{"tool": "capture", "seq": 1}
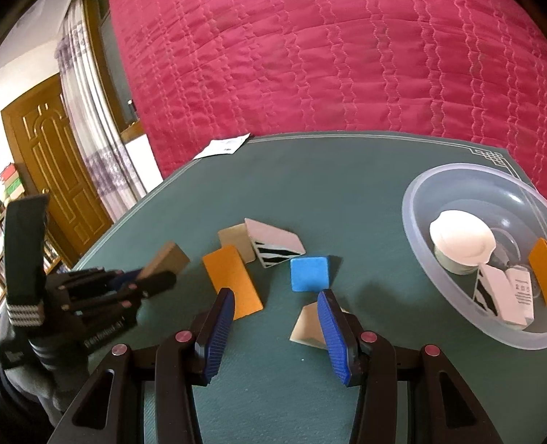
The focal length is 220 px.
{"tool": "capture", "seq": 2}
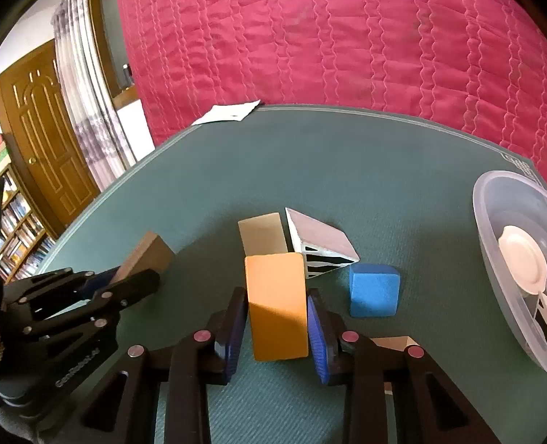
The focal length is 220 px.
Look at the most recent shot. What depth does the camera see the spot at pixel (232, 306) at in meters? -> 0.10 m
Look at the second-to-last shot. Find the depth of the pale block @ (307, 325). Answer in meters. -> 0.15 m
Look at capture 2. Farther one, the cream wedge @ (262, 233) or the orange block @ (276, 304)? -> the cream wedge
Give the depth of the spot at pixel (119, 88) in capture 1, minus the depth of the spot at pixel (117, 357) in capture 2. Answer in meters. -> 1.18 m
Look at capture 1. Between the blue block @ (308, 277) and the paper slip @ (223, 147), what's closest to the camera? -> the blue block
